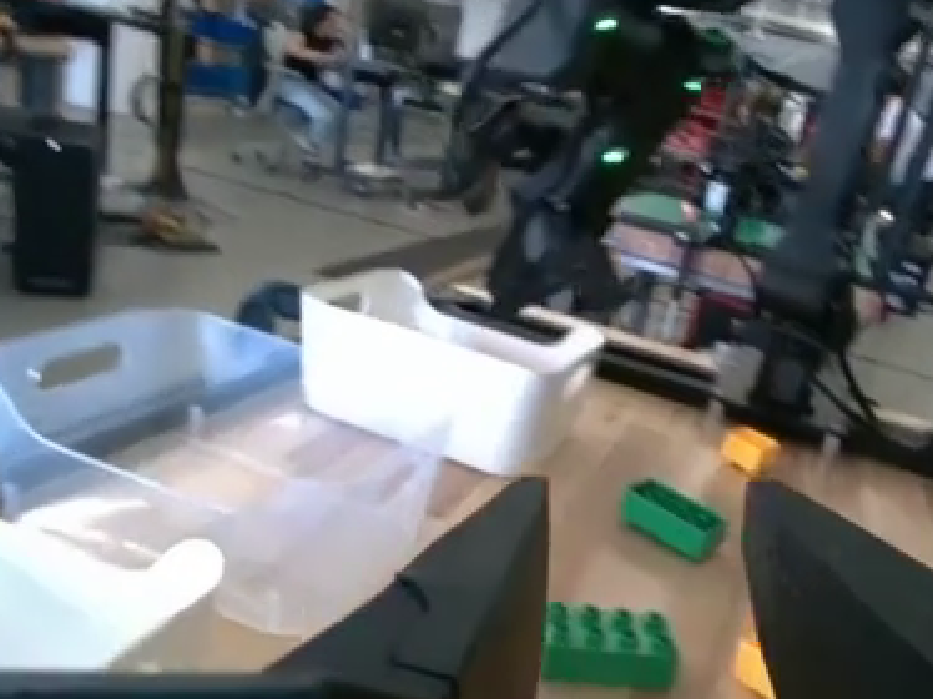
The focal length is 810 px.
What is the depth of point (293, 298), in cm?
66.6
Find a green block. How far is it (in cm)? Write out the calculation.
Position in the image: (607, 645)
Endpoints: (607, 686), (613, 611)
Apparent size = sqrt((613 - 607)^2 + (686 - 611)^2) = 75 px
Real size ≈ 3.4 cm
Depth = focal length * real size / apparent size = 810 * 3.4 / 75 = 36.7 cm
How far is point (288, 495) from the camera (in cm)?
32.3
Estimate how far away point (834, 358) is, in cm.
73.7
